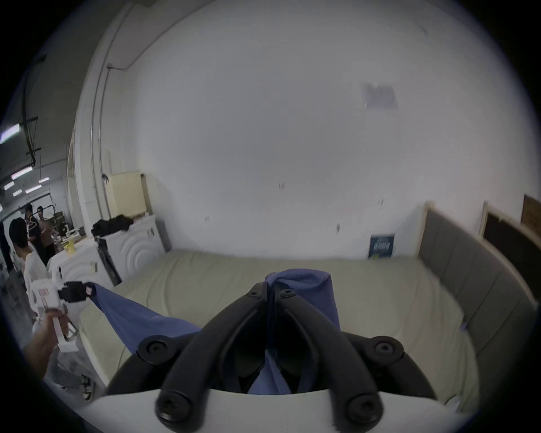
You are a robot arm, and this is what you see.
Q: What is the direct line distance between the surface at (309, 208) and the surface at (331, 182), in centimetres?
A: About 20.9 cm, straight-line.
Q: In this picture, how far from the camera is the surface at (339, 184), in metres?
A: It's 0.868 m away.
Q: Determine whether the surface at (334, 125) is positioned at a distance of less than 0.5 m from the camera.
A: no
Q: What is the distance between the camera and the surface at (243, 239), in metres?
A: Estimated at 1.177 m.
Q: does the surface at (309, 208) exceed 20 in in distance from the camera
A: yes
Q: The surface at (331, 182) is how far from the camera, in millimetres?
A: 878 mm from the camera.
